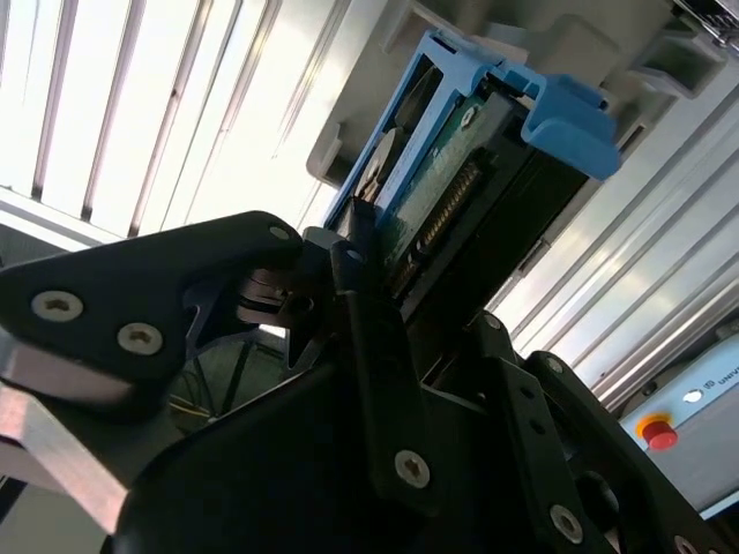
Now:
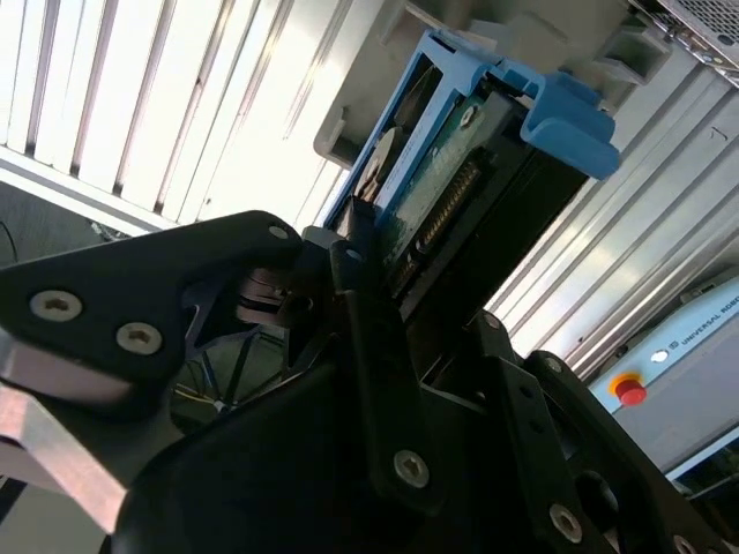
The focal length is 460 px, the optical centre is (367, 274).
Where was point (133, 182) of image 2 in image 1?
[103, 207]
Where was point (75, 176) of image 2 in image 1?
[38, 199]
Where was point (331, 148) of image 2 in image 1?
[327, 170]
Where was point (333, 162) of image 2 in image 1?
[327, 185]
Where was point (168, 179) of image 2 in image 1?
[143, 201]
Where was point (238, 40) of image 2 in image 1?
[219, 46]
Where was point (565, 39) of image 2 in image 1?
[618, 48]
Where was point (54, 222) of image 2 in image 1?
hidden
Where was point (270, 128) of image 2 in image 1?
[257, 146]
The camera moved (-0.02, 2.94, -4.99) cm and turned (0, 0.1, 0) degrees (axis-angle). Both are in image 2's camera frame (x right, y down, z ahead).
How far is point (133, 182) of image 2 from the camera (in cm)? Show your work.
Same point in image 1: (103, 207)
Lens distortion: small
Without the rotation = (103, 207) rotated by (0, -0.1, 0) degrees = (102, 207)
Disparity in x = 102 - 133 = -31 px
Pixels from centre = 102 - 367 = -265 px
Depth = (focal length * move right - pixels from centre * move ahead) / disparity = (460 * (-0.02) - (-265) * (-4.99)) / (-31) = (-9.2 - 1322.35) / (-31) = -1331.55 / (-31) = 43.0 cm
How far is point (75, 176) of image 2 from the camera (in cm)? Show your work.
Same point in image 1: (38, 199)
Lens distortion: small
Without the rotation = (38, 199) rotated by (0, -0.1, 0) degrees = (37, 199)
Disparity in x = 37 - 75 = -38 px
Pixels from centre = 37 - 367 = -330 px
Depth = (focal length * move right - pixels from centre * move ahead) / disparity = (460 * (-0.02) - (-330) * (-4.99)) / (-38) = (-9.2 - 1646.7) / (-38) = -1655.9 / (-38) = 43.6 cm
